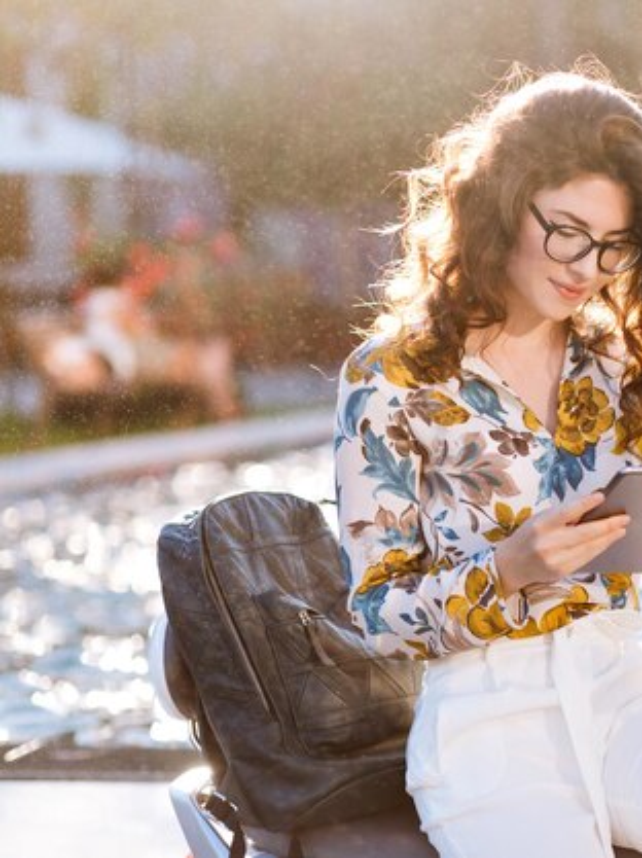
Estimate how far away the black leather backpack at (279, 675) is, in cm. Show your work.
Endpoints: (290, 493), (290, 857)
True span ≈ 35.9 cm
Span in the image = 857 - 493 = 364 px
Focal length ≈ 3070 px
Distance = focal length · true span / span in the image = 3070 · 35.9 / 364 = 302.8 cm
